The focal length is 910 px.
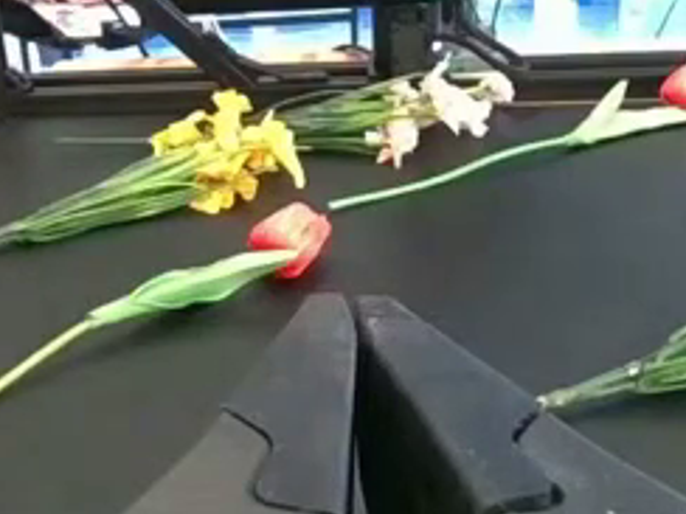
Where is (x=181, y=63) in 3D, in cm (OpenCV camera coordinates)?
(-15.0, -18.0, 82.7)

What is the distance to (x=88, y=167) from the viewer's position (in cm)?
65.2

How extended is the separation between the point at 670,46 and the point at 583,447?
0.80 metres

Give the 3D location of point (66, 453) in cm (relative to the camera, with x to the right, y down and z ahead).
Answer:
(-11.3, 7.9, 37.1)

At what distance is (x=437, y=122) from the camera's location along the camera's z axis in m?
0.70

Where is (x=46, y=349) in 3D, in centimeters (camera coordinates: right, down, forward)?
(-14.0, 4.4, 42.7)

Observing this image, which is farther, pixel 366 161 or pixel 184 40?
pixel 184 40

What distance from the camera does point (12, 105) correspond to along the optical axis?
2.531 feet

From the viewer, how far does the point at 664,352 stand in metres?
0.39

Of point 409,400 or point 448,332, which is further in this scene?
point 448,332

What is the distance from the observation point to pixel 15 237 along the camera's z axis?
536mm

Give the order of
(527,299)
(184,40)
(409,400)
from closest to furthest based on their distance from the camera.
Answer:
(409,400) < (527,299) < (184,40)

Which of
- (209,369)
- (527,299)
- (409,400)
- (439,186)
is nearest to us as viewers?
(409,400)

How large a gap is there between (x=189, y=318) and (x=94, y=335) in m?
0.05

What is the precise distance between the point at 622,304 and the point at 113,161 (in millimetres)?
378

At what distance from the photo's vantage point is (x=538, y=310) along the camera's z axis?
0.46m

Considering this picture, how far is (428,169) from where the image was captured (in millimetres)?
617

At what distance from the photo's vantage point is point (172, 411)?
0.39m

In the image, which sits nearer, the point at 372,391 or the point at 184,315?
the point at 372,391

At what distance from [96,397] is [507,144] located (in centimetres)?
36.6

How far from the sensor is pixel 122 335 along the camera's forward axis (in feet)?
1.47

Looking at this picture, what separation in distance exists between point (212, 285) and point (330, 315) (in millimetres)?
362

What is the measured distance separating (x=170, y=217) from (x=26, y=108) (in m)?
0.28
